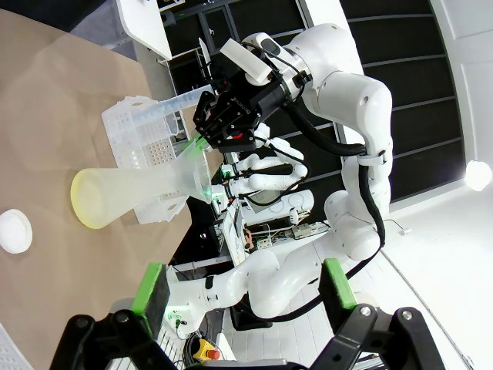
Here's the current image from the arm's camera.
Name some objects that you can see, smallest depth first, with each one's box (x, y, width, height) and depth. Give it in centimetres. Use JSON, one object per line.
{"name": "white round lid", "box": [0, 209, 32, 45], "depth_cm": 25.3}
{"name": "white plastic basket", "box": [102, 86, 111, 138], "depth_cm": 53.6}
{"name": "red emergency stop button", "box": [206, 350, 14, 10], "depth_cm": 87.5}

